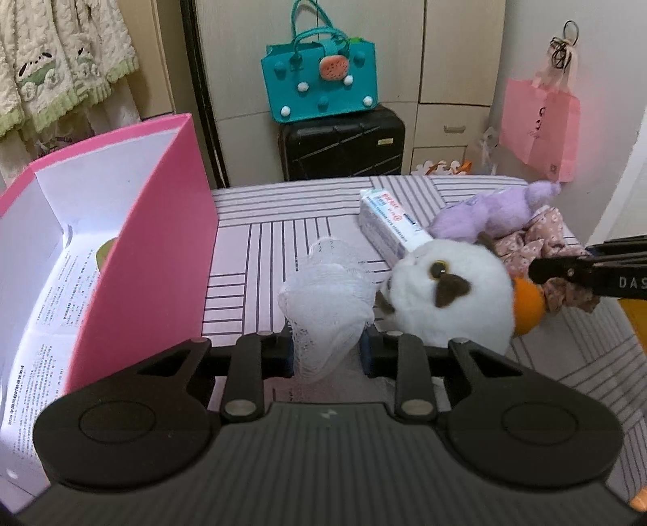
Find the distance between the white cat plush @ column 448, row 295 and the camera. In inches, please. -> The camera is 5.4 in from the white cat plush @ column 448, row 295.
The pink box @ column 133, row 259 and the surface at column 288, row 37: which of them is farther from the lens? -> The surface at column 288, row 37, by depth.
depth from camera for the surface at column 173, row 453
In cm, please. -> 4.0 cm, roughly.
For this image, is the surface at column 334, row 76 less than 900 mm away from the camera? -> yes
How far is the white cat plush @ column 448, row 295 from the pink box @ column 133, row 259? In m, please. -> About 0.148 m, straight-line.
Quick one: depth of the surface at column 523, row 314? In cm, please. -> The depth is 16.6 cm.
